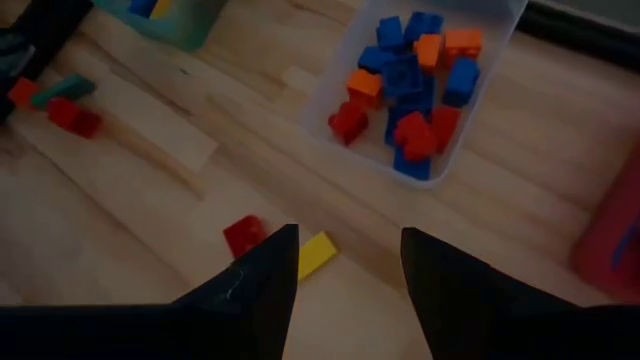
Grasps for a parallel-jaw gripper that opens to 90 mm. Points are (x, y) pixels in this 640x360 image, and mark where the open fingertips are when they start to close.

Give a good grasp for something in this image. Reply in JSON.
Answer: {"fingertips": [[303, 233], [332, 274]]}

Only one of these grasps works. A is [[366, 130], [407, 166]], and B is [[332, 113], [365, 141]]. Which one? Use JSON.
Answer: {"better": "B", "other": "finger_hits_object"}

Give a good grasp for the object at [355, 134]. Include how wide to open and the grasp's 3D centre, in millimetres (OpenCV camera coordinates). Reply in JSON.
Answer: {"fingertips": [[329, 112], [364, 148]], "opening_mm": 54, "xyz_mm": [23, -52, 323]}

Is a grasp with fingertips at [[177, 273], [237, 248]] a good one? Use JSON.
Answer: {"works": false, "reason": "finger_hits_object"}

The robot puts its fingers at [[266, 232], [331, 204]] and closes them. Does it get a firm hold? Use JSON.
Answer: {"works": false, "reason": "finger_hits_object"}

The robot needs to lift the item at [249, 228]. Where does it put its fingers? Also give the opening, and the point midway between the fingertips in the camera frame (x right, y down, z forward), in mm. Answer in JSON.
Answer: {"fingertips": [[239, 215], [259, 257]], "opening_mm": 48, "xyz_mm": [-73, 53, 322]}

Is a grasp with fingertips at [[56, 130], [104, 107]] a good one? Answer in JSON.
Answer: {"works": true}

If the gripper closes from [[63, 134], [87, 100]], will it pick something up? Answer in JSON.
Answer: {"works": true}

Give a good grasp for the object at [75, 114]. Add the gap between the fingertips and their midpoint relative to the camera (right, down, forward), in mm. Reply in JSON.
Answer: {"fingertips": [[60, 133], [91, 73]], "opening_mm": 87, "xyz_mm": [-317, -102, 413]}

